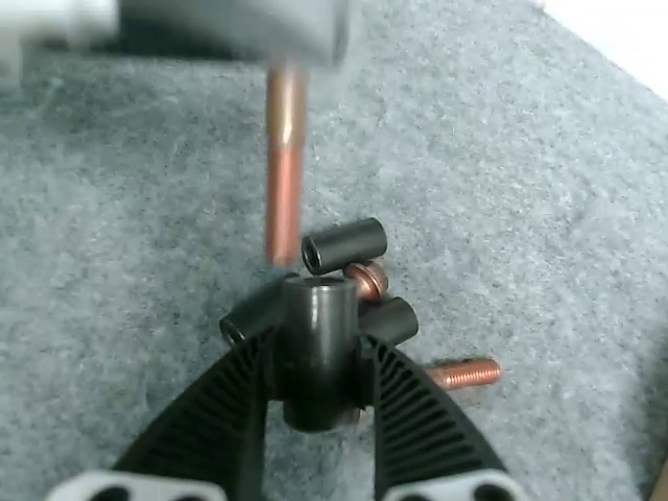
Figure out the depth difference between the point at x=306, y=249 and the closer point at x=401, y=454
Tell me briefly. The point at x=306, y=249 is farther by 11.0 cm.
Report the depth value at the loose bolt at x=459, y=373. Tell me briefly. Approximately 18.1 cm.
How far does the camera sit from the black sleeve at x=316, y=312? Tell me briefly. 11.2 cm, roughly.
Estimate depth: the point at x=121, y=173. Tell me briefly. Maybe 19.9 cm.
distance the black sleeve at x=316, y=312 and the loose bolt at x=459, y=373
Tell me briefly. Roughly 9.2 cm in a straight line.
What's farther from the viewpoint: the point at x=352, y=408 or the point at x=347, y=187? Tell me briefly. That would be the point at x=347, y=187.
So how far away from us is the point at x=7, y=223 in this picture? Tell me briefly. Maybe 17.4 cm.
